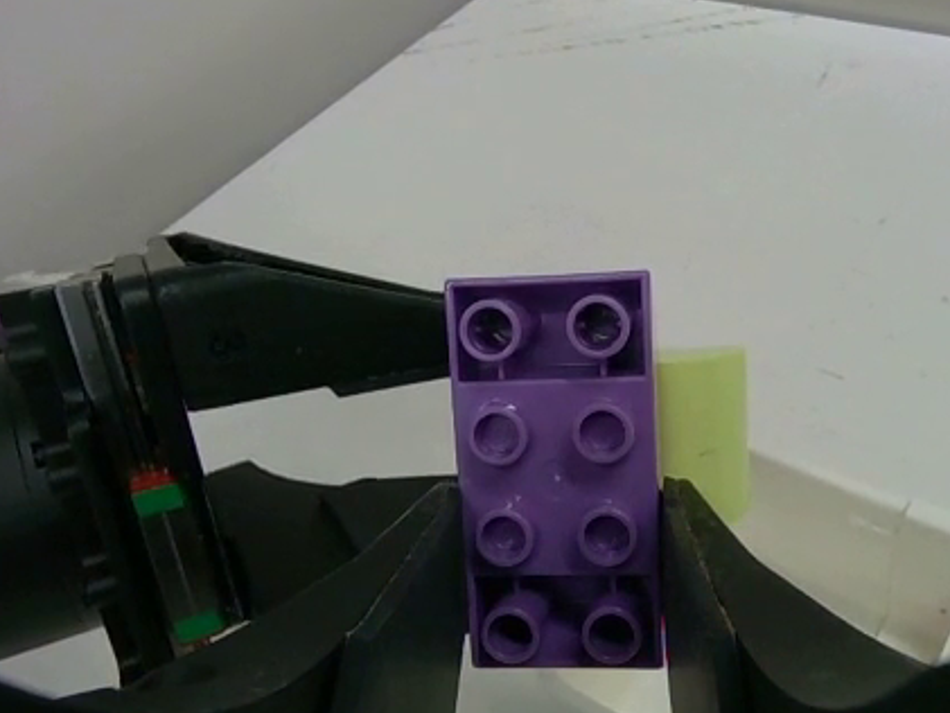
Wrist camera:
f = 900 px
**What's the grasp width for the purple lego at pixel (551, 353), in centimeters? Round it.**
3 cm

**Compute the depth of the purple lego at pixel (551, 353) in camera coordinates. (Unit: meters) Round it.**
0.14 m

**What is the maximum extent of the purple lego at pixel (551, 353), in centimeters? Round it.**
6 cm

